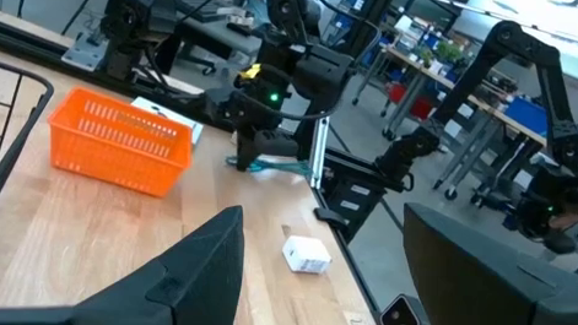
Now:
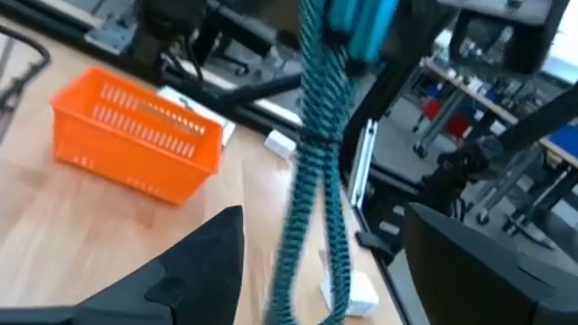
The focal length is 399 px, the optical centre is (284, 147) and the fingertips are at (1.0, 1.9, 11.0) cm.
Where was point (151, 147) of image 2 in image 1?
[133, 151]
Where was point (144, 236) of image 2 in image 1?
[134, 223]
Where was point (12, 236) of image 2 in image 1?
[31, 229]
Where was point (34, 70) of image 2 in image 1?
[46, 101]
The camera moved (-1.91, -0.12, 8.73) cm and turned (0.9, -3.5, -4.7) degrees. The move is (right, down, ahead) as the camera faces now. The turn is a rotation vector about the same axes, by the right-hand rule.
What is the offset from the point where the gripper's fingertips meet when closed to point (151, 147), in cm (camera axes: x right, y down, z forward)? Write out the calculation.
In image 1: (133, 151)
Lens distortion: small, but the shift is too small to rely on once the turn is undone
Depth by eye ≈ 34.6 cm
Right of the camera = (x − centre x) × depth / focal length = (151 − 284) × 34.6 / 399 = -11.5 cm
Down from the camera = (y − centre y) × depth / focal length = (147 − 147) × 34.6 / 399 = 0.0 cm
Offset = (right, down, depth) − fingertips = (-11.5, 0.0, 34.6) − (1.0, 1.9, 11.0) = (-12.5, -1.9, 23.6) cm
Between the fingers? no
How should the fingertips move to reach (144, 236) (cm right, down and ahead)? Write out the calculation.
In image 1: (134, 223)
Lens distortion: small
Corrected for the turn = (134, 223) rotated by (-0.9, 3.5, 4.7) degrees = (155, 216)
Parallax in y = 216 − 236 = -20 px
Pixels from centre = 216 − 147 = 69 px
Depth = (focal length × move down − pixels from centre × move ahead) / parallax = (399 × (-0.12) − 69 × 8.73) / (-20) = (-47.88 − 602.37) / (-20) = -650.25 / (-20) = 32.5 cm
Right of the camera = (x − centre x) × depth / focal length = (144 − 284) × 32.5 / 399 = -11.4 cm
Down from the camera = (y − centre y) × depth / focal length = (236 − 147) × 32.5 / 399 = 7.2 cm
Offset = (right, down, depth) − fingertips = (-11.4, 7.2, 32.5) − (1.0, 1.9, 11.0) = (-12.4, 5.3, 21.5) cm
Between the fingers? no
